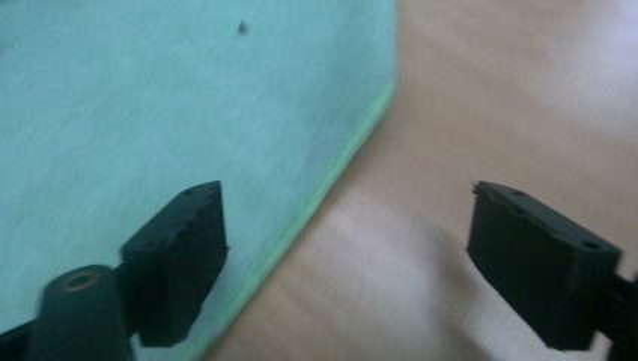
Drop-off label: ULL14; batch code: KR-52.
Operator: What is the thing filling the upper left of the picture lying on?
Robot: It is lying on a light brown surface with a wood-like grain.
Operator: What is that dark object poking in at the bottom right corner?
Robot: It looks like one of the black fingers of the gripper.
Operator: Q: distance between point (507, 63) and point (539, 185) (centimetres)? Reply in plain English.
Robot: About 6.3 cm.
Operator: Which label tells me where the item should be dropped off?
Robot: The drop-off label is ULL14.
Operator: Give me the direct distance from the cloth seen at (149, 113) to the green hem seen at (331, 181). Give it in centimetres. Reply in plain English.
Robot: That's roughly 9.1 cm.
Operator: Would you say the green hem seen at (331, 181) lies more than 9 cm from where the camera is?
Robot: Yep.
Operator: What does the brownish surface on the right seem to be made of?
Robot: Wood or wood-look laminate
